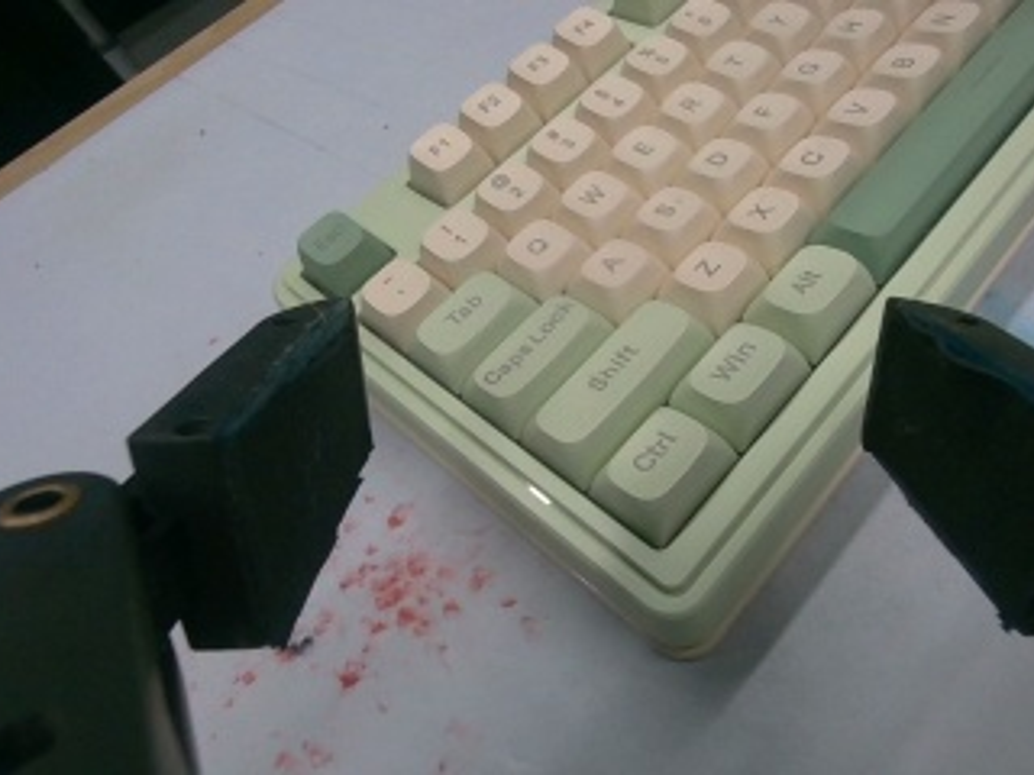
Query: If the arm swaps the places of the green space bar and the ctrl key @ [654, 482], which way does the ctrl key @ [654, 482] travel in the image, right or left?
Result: Right.
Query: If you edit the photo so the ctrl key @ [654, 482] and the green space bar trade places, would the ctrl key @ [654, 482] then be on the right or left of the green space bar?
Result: Right.
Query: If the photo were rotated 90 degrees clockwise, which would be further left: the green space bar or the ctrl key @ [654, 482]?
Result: The ctrl key.
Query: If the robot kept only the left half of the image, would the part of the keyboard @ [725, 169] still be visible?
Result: No.
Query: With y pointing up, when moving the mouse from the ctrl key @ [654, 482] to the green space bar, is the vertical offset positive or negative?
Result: Positive.
